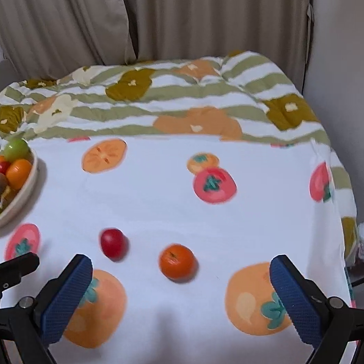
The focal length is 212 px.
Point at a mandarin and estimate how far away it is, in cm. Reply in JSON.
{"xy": [177, 260], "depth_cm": 19.8}
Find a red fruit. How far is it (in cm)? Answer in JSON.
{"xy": [112, 243], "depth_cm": 22.3}
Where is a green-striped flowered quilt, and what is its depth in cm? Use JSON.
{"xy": [178, 105], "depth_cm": 71.9}
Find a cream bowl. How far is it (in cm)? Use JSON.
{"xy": [23, 190], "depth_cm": 27.2}
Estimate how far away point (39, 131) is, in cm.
79.6
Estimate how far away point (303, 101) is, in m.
0.66
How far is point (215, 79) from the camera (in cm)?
82.4
